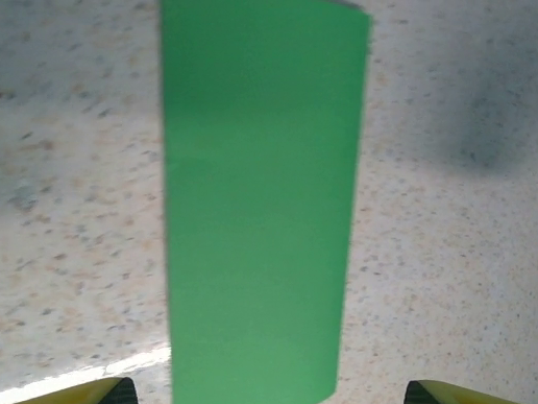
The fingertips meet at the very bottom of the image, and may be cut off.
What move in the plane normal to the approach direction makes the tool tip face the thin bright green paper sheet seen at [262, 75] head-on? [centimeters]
left 0.4 cm / up 6.1 cm
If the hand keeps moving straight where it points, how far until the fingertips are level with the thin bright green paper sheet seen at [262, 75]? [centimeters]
11.7 cm
